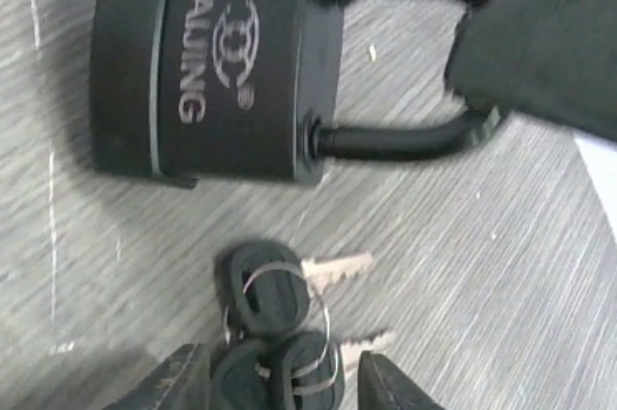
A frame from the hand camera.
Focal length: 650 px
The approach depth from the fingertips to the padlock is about 4 centimeters.
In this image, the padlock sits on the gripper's left.
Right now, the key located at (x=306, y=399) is 3 centimeters from the gripper tips.
